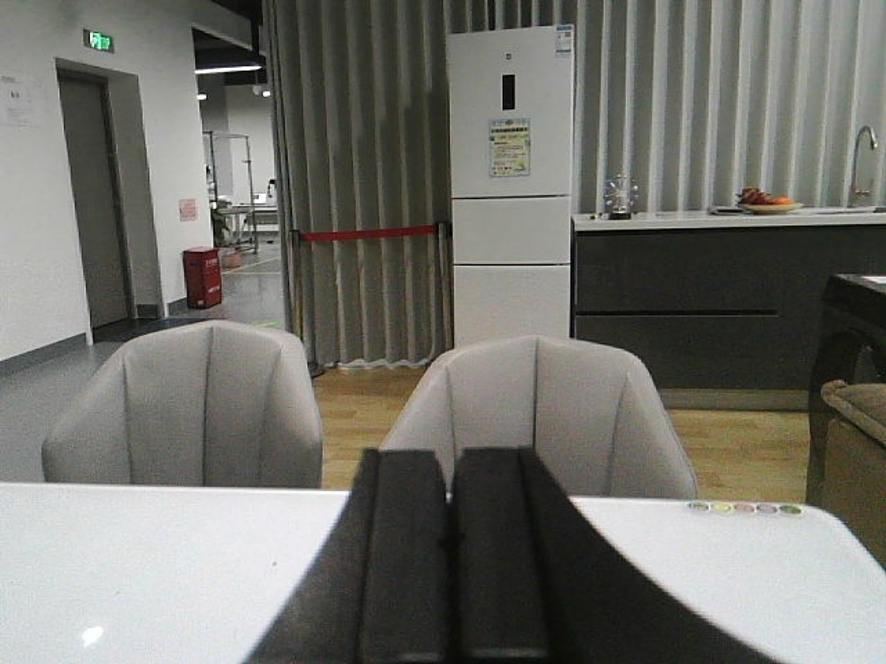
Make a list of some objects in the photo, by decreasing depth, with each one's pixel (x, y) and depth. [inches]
- beige upholstered chair: [206, 403], 49.7 in
- beige upholstered chair: [595, 417], 41.0 in

